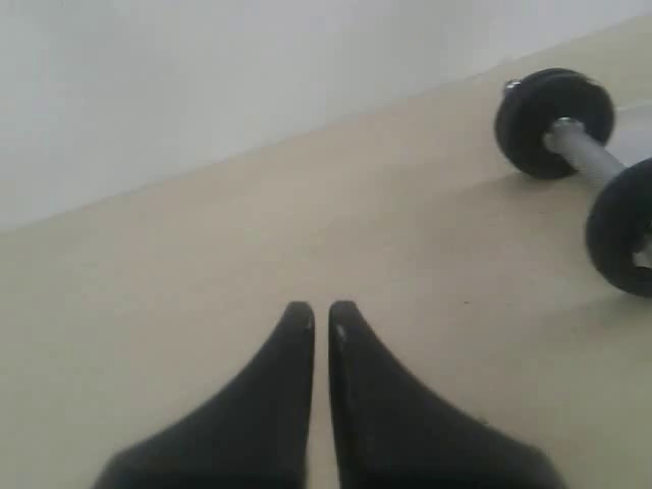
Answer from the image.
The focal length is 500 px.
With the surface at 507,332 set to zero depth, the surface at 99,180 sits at 26.6cm.
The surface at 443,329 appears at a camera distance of 27.9cm.
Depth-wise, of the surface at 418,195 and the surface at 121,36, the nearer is the surface at 418,195.
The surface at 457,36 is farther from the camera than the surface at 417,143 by 8.2cm.
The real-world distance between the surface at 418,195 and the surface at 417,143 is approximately 8.8cm.
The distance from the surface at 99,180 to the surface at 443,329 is 40.7cm.
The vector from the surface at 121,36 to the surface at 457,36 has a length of 34.2cm.
